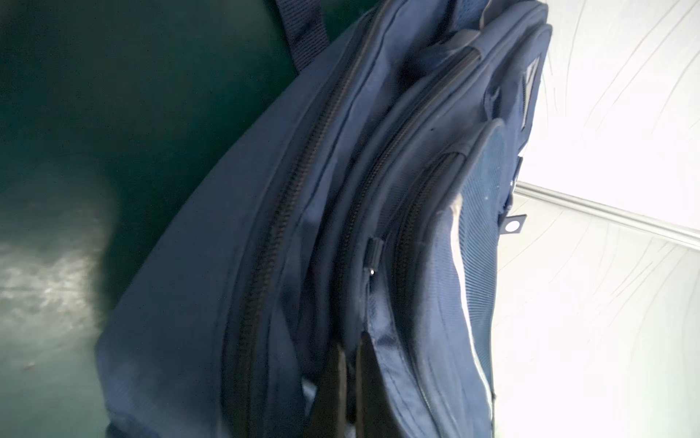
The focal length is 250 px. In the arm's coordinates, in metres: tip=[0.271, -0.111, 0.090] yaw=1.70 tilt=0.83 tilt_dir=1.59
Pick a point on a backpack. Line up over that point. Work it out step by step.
Backpack: pixel (302, 314)
Going straight down, the gripper lands at: (249, 258)
Error right in the picture ≈ -0.006 m (as if seen from straight overhead; perspective puts the point's pixel right of the landing spot)
Error up in the picture ≈ 0.010 m (as if seen from straight overhead; perspective puts the point's pixel below the landing spot)
Picture right, in the arm's axes = (cos(yaw), sin(yaw)) = (cos(1.70), sin(1.70)) = (-0.129, 0.992)
Picture up, in the arm's axes = (-sin(yaw), cos(yaw)) = (-0.992, -0.129)
Move = error right * picture right + error up * picture up = -0.006 * (-0.129, 0.992) + 0.010 * (-0.992, -0.129) = (-0.009, -0.007) m
New position = tip + move = (0.271, -0.111) + (-0.009, -0.007) = (0.262, -0.118) m
Length of the move = sqrt((-0.009)^2 + (-0.007)^2) = 0.011 m
Lined up before the move (within 0.02 m)? 0.011 < 0.02, so yes
